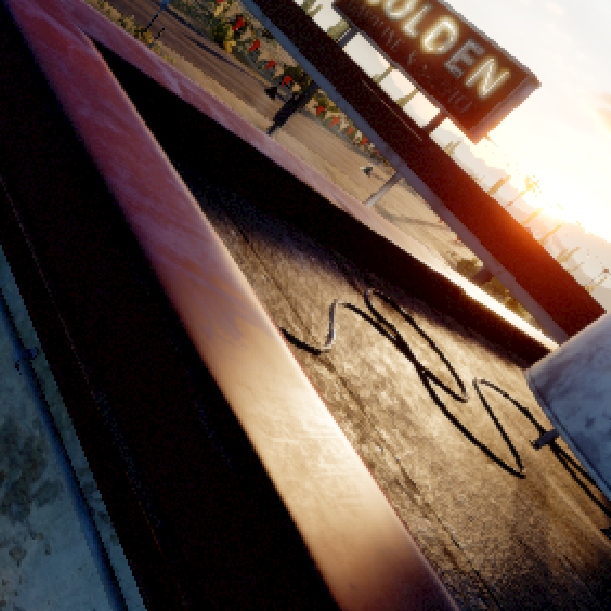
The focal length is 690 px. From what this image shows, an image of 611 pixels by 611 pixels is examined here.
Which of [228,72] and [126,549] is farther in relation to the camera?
[228,72]

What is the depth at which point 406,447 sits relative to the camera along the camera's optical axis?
1.90 metres

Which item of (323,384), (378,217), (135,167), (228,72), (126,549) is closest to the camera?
(126,549)

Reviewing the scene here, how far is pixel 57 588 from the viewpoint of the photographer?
1052 mm

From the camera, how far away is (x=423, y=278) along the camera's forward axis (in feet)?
12.3

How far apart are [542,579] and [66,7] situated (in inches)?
77.8

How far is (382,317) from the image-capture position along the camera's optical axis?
8.70 feet

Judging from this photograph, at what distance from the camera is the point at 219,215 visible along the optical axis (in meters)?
2.11

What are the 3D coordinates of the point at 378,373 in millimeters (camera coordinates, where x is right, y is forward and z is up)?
(201, 2201, -212)

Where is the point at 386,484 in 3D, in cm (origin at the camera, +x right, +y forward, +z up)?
(17, 160, -40)

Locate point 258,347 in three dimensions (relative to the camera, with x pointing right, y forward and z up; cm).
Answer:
(-8, 112, -7)

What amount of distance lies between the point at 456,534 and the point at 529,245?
10961 mm

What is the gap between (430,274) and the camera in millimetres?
3745

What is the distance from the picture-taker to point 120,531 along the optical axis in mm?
942

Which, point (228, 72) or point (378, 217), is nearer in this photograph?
point (378, 217)

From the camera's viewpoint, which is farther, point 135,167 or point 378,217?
point 378,217

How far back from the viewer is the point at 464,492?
6.59ft

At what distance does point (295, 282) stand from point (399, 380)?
1.54 feet

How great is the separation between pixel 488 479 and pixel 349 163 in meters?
46.1

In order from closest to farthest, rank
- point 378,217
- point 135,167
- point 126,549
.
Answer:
point 126,549 < point 135,167 < point 378,217

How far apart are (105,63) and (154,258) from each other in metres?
0.86

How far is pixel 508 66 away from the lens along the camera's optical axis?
1541 centimetres

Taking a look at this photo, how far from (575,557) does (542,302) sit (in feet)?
32.6
